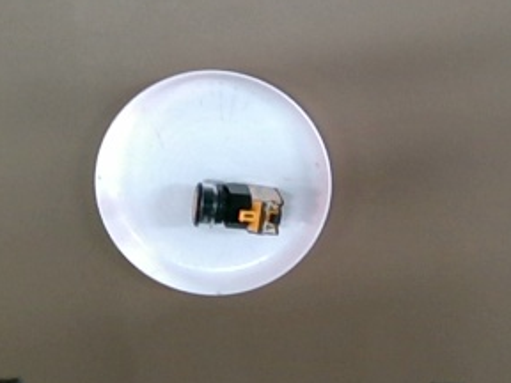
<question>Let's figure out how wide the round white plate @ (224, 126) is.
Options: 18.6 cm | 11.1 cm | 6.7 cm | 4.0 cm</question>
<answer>18.6 cm</answer>
